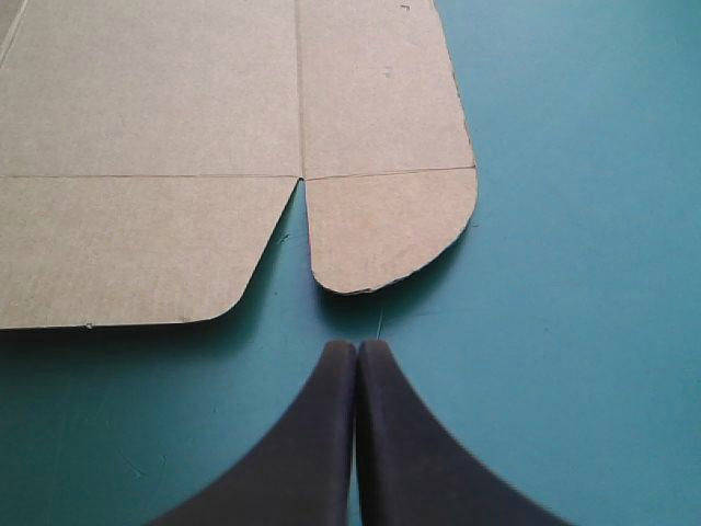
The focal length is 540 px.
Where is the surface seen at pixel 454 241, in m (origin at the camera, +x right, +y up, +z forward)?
(0.053, -0.002, 0.274)

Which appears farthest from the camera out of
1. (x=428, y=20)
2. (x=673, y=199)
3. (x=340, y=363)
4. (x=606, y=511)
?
(x=428, y=20)

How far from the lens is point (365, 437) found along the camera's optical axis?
9.4 cm

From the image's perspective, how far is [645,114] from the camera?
0.33m

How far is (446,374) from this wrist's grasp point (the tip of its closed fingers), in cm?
13.2

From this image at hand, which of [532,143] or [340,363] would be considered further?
[532,143]

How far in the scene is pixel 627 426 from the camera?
0.23 meters

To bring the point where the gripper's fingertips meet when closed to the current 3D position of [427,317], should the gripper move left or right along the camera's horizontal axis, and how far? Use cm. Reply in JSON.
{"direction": "right", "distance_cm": 3.6}

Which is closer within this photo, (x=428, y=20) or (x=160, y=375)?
(x=160, y=375)

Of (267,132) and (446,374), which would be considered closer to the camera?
(446,374)

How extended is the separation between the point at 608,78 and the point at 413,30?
5.06 inches

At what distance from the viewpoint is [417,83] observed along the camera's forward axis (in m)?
0.34

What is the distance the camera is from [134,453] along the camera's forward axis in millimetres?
228

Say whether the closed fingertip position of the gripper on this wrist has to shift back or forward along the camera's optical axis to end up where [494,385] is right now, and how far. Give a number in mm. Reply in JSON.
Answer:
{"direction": "forward", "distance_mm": 119}

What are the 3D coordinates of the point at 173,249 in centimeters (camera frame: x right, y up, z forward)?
(-8.7, -0.6, 26.9)

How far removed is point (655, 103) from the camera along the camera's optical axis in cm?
33.1

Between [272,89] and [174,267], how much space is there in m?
0.14

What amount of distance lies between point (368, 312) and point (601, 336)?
0.11 metres

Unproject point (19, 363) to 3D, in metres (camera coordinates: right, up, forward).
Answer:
(-0.150, -0.057, 0.249)

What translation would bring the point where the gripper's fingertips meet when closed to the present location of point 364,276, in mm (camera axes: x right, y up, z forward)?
(6, 14, 133)

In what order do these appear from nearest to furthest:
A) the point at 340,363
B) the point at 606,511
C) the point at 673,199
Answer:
the point at 340,363 → the point at 606,511 → the point at 673,199

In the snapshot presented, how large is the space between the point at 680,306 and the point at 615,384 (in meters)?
0.06

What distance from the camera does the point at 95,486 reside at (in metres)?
0.22

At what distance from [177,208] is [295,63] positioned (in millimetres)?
131

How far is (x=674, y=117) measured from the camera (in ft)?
1.07

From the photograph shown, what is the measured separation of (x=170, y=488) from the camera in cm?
22.0

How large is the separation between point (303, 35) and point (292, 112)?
0.07m
